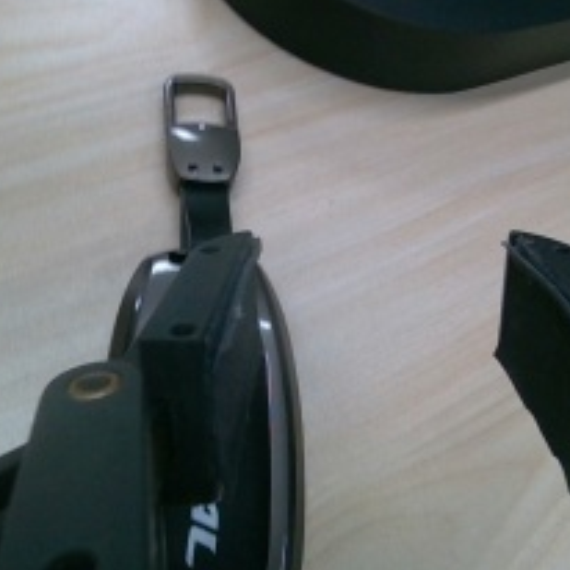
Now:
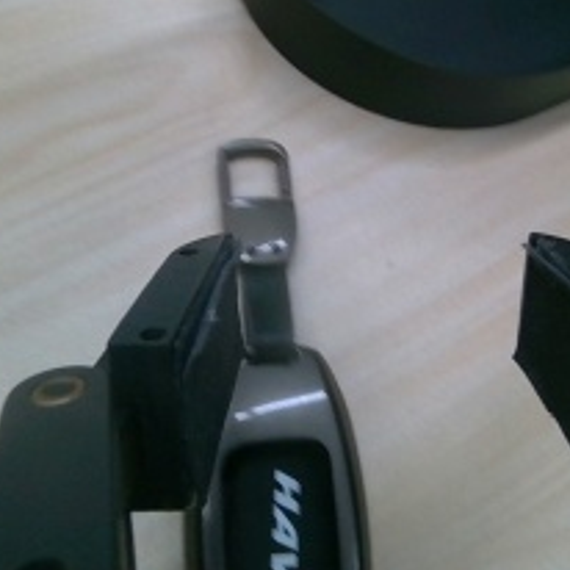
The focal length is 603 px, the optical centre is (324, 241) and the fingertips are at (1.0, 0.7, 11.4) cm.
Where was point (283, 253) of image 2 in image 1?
[225, 175]
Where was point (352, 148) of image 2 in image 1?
[298, 97]
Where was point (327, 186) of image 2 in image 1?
[272, 127]
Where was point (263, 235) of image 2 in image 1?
[207, 159]
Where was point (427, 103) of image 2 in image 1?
[372, 59]
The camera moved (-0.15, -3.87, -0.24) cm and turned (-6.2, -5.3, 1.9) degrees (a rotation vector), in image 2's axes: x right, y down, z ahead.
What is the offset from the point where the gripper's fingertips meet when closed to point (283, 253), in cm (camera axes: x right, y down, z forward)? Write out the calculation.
Same point in image 1: (225, 175)
Lens distortion: small
Corrected for the turn = (225, 175) rotated by (6.2, 5.3, -1.9) degrees = (277, 111)
Shift in y = 111 - 253 = -142 px
Pixels from centre = 111 - 241 = -130 px
Depth = (focal length * move down - pixels from centre * move ahead) / shift = (603 * (-3.87) - (-130) * (-0.24)) / (-142) = (-2333.61 - 31.2) / (-142) = -2364.81 / (-142) = 16.7 cm
Right of the camera = (x - centre x) * depth / focal length = (283 - 324) * 16.7 / 603 = -1.1 cm
Down from the camera = (y - centre y) * depth / focal length = (253 - 241) * 16.7 / 603 = 0.3 cm
From the fingertips = (right, down, depth) - fingertips = (-1.1, 0.3, 16.7) - (1.0, 0.7, 11.4) = (-2.1, -0.4, 5.3) cm
Between the fingers? no
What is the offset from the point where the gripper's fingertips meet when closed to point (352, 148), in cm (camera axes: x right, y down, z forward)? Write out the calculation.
Same point in image 1: (298, 97)
Lens distortion: small
Corrected for the turn = (298, 97) rotated by (6.2, 5.3, -1.9) degrees = (348, 26)
Shift in y = 26 - 148 = -122 px
Pixels from centre = 26 - 241 = -215 px
Depth = (focal length * move down - pixels from centre * move ahead) / shift = (603 * (-3.87) - (-215) * (-0.24)) / (-122) = (-2333.61 - 51.6) / (-122) = -2385.21 / (-122) = 19.6 cm
Right of the camera = (x - centre x) * depth / focal length = (352 - 324) * 19.6 / 603 = 0.9 cm
Down from the camera = (y - centre y) * depth / focal length = (148 - 241) * 19.6 / 603 = -3.0 cm
From the fingertips = (right, down, depth) - fingertips = (0.9, -3.0, 19.6) - (1.0, 0.7, 11.4) = (-0.1, -3.7, 8.2) cm
Between the fingers? no
